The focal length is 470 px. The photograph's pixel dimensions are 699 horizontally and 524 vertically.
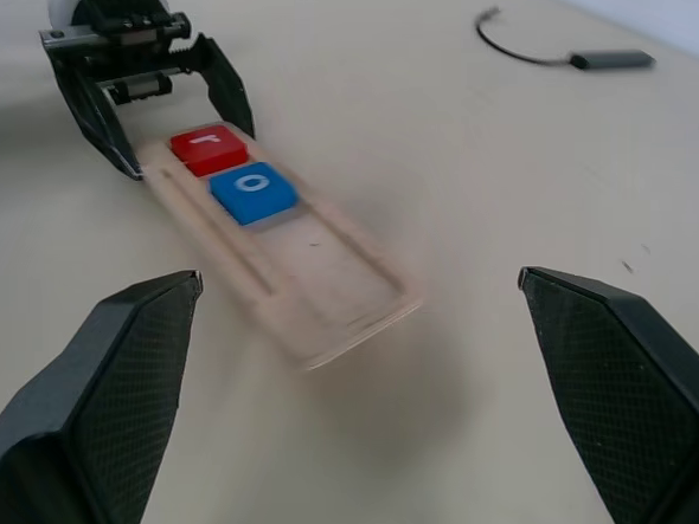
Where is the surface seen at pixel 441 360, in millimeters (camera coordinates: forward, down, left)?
(183, 38, -36)

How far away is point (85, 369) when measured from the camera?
0.06 metres

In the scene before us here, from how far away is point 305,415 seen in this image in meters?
0.16

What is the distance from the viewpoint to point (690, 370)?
6.3 cm

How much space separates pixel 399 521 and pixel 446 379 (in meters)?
0.05

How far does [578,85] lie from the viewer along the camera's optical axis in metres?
0.42

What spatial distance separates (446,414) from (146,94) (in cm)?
22.6

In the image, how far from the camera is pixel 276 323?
162 millimetres

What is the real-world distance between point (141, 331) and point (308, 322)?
9.4cm

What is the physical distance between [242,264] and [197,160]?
71 millimetres

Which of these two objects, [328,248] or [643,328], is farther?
[328,248]

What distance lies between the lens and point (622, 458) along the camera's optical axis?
69mm

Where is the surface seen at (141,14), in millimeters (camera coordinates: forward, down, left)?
(233, -126, 106)

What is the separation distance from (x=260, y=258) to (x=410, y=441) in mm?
87

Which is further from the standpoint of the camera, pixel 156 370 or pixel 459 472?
pixel 459 472

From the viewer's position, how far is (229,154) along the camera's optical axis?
226 mm

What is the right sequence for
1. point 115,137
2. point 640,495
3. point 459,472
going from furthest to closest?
point 115,137, point 459,472, point 640,495

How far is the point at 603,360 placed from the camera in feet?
0.24

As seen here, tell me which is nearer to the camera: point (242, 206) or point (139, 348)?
point (139, 348)

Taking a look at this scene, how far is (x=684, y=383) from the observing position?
0.200 ft

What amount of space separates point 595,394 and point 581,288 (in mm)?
18

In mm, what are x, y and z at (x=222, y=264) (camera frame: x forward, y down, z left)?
(180, 1, 49)

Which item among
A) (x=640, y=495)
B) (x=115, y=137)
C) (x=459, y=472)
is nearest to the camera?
(x=640, y=495)
